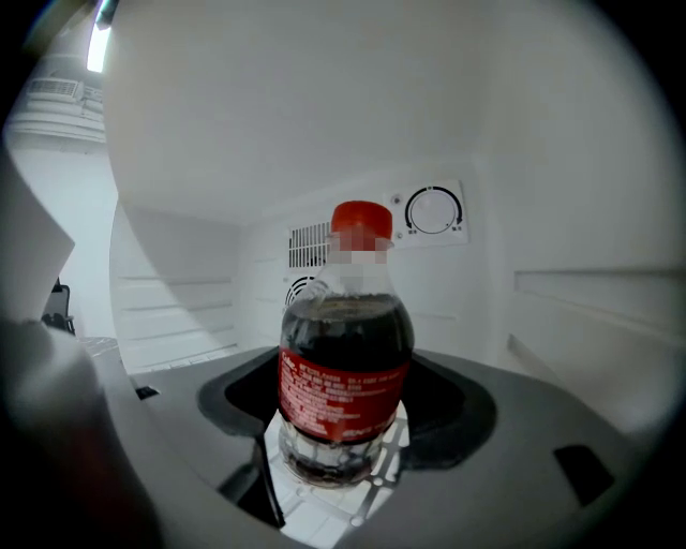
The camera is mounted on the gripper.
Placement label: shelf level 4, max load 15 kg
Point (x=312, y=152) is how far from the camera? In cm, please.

11.0 cm

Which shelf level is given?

The label gives shelf level 4.

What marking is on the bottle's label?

Small white printed text

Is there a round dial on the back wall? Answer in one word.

Yes

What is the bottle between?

The bottle is between the dark jaws of the gripper.

